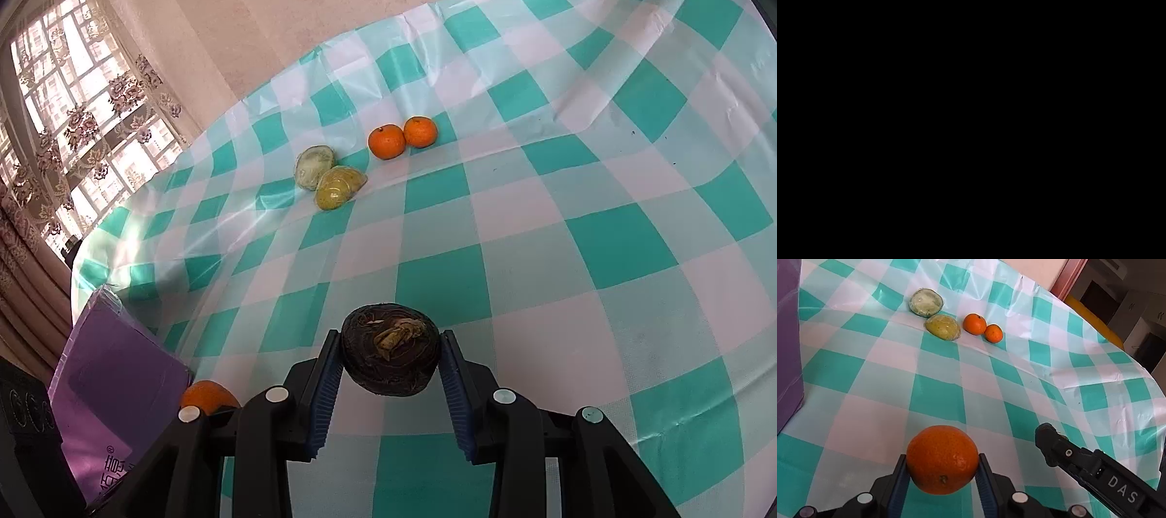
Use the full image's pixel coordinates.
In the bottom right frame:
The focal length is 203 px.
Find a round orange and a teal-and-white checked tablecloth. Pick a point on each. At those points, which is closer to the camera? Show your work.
Round orange: pixel (942, 460), depth ≈ 10.5 cm
Teal-and-white checked tablecloth: pixel (938, 398), depth ≈ 20.7 cm
Compare the depths: 10.5 < 20.7
Closer: round orange
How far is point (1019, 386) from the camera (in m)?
0.300
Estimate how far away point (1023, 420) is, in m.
0.240
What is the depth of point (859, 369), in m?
0.192
